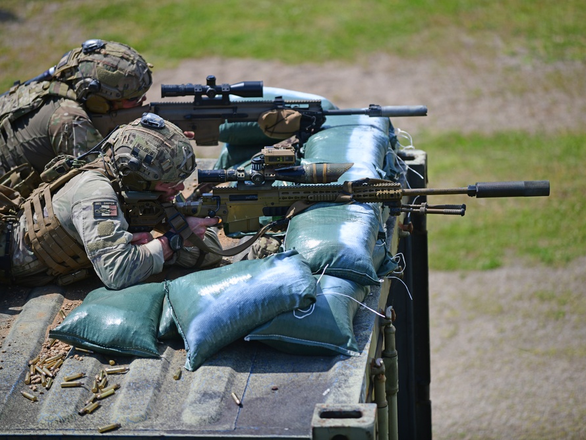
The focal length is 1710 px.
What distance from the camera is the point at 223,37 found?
3670 centimetres

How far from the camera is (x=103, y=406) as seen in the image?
8.41 metres

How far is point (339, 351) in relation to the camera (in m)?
8.66

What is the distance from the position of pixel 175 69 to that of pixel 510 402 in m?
17.7

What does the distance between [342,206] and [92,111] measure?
3.52 metres

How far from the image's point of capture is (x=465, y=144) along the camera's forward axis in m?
28.5

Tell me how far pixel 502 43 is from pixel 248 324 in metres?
26.7

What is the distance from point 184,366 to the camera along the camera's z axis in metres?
8.85

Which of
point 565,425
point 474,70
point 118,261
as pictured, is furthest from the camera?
point 474,70

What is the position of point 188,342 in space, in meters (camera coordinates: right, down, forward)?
(-0.54, 0.63, 8.84)

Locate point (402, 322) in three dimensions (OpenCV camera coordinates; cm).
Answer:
(90, 84, 1403)

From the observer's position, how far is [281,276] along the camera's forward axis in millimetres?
8883

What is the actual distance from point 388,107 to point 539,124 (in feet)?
52.0

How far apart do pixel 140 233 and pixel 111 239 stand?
643mm

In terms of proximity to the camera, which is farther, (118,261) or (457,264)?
(457,264)

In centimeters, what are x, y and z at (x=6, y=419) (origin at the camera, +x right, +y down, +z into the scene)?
(-140, 98, 835)

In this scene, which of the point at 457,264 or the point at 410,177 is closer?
the point at 410,177

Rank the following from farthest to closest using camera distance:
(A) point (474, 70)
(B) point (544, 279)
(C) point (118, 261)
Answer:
(A) point (474, 70) → (B) point (544, 279) → (C) point (118, 261)

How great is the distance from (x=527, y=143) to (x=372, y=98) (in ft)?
14.1

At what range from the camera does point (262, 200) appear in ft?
35.2

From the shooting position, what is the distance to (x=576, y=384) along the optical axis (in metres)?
17.8

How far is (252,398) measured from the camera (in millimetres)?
8251

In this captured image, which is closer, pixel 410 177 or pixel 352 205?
pixel 352 205
